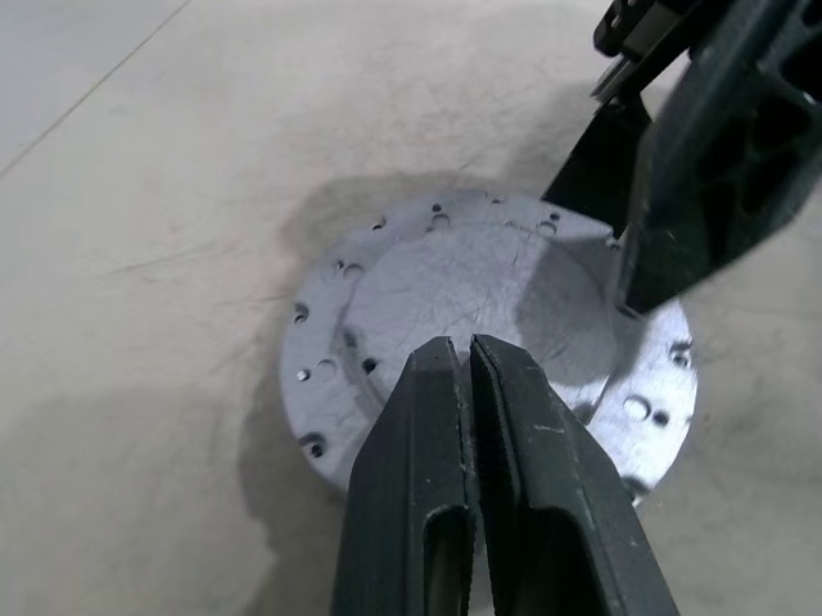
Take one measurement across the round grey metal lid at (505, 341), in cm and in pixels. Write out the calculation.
True span ≈ 9.0 cm
Endpoints: (286, 336), (690, 347)
Span in pixels = √((690 − 286)² + (347 − 336)²) = 404 px
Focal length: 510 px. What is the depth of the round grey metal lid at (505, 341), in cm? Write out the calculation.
Distance from the camera = focal length × true span ÷ span in pixels = 510 × 9.0 ÷ 404 = 11.4 cm
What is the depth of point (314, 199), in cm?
18.4
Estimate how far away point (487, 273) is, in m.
0.12
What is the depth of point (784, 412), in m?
0.12
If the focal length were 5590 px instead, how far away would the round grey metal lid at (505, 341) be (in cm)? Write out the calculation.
Distance from the camera = focal length × true span ÷ span in pixels = 5590 × 9.0 ÷ 404 = 124.5 cm
